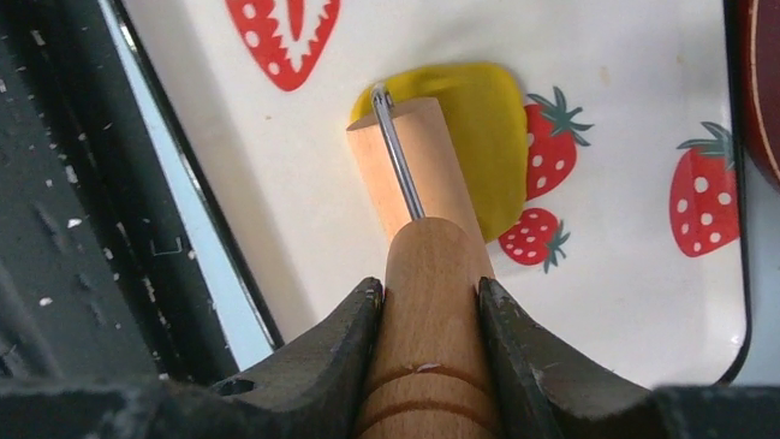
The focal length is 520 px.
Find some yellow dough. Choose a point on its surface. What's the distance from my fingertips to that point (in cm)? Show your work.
Where the fingertips would meet: at (429, 288), depth: about 14.9 cm
Yellow dough: at (474, 88), depth: about 24.1 cm
Forward = object depth - fingertip depth = 24.1 - 14.9 = 9.2 cm
Right of the fingertips: about 2.1 cm
Down from the fingertips: about -8.2 cm
Total distance = sqrt(forward^2 + right^2 + down^2) = sqrt(9.2^2 + 2.1^2 + (-8.2)^2) = 12.5 cm
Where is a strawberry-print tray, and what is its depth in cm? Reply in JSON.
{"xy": [275, 21], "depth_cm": 21.3}
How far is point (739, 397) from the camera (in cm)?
3.4
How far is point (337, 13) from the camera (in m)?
0.22
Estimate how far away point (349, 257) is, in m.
0.25
